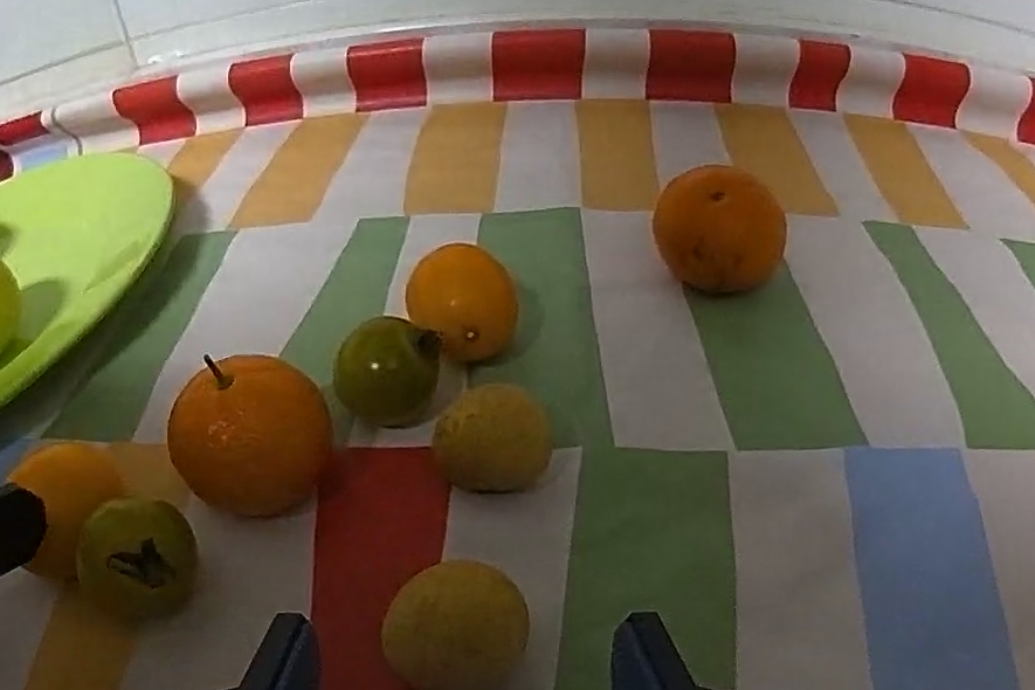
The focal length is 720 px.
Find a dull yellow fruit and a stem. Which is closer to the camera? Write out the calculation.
Dull yellow fruit: pixel (455, 629), depth ≈ 13.0 cm
Stem: pixel (220, 375), depth ≈ 15.9 cm
Compare the depths: 13.0 < 15.9
Closer to the camera: dull yellow fruit
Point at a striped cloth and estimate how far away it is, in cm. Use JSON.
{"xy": [901, 518], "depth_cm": 15.5}
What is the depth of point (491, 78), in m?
0.324
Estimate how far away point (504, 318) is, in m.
0.194
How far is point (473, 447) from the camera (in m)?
0.163
